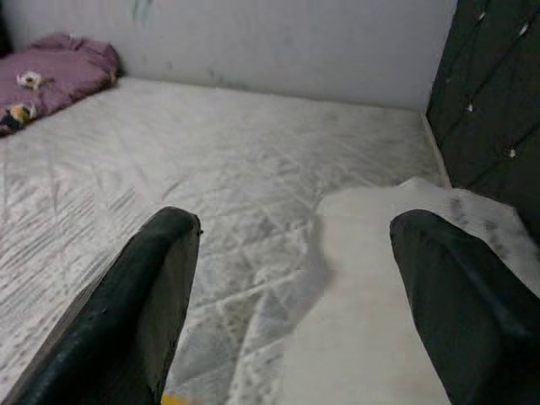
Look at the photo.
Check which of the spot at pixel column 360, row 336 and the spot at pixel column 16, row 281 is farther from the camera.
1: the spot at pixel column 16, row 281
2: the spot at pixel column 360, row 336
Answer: 1
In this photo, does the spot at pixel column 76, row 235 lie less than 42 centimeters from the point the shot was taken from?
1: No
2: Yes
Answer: 1
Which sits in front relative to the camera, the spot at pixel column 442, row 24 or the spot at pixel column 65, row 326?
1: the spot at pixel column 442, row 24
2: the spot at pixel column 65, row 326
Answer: 2
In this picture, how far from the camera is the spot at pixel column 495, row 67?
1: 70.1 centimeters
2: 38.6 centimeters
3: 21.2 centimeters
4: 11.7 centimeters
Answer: 1
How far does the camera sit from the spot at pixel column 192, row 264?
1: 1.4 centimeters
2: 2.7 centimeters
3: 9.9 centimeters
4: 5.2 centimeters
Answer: 3
